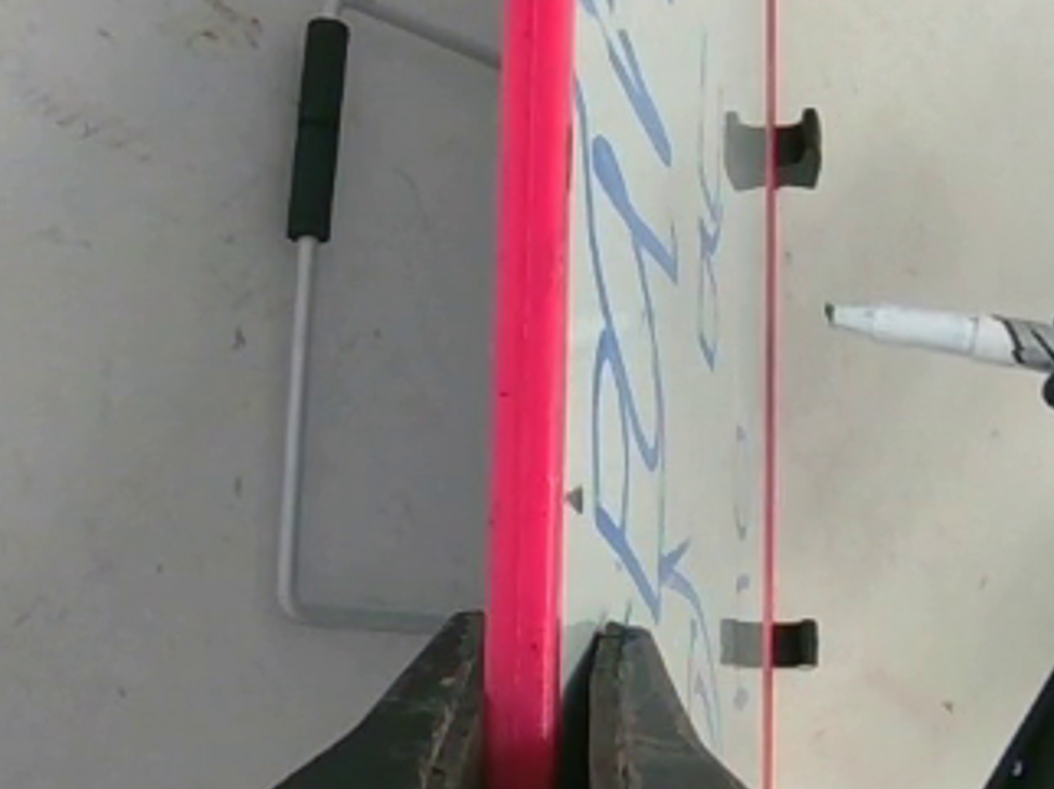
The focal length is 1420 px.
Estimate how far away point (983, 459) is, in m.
0.533
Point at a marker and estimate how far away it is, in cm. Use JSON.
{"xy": [973, 335], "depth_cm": 28.2}
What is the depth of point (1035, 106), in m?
0.578
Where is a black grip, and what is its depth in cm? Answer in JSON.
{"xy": [328, 40], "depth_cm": 34.2}
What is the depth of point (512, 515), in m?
0.119
